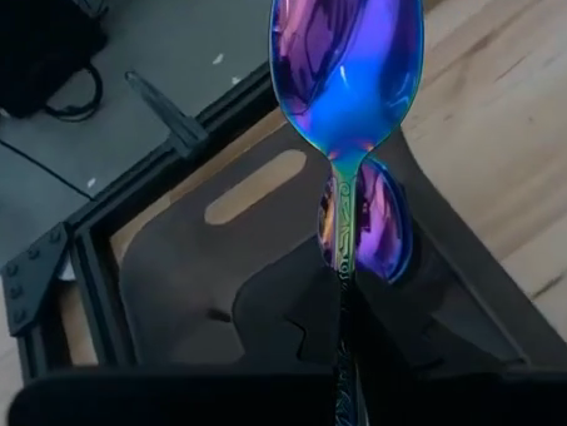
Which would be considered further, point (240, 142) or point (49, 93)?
point (49, 93)

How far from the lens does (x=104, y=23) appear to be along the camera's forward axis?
218.6 centimetres

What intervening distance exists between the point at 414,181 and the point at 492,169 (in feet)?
0.139

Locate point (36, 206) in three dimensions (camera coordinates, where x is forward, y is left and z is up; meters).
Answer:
(1.791, 1.043, 0.028)

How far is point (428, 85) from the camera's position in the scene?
0.837 ft

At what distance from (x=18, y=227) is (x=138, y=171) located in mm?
1792

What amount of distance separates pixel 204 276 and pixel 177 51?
1.803 m

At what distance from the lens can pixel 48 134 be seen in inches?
77.39

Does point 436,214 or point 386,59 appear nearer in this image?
point 386,59

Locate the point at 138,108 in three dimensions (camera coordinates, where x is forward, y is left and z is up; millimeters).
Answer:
(1780, 615, 445)

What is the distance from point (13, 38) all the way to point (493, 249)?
86.39 inches

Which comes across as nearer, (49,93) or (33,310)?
(33,310)

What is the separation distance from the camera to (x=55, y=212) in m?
1.722

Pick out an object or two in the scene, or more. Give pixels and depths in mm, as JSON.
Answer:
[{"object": "purple-blue spoon", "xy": [346, 67], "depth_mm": 106}]

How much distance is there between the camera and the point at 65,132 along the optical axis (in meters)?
1.921

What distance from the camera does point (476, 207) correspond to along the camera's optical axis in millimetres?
212

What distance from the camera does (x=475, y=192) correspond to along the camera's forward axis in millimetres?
215

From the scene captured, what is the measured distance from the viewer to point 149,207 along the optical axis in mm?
309
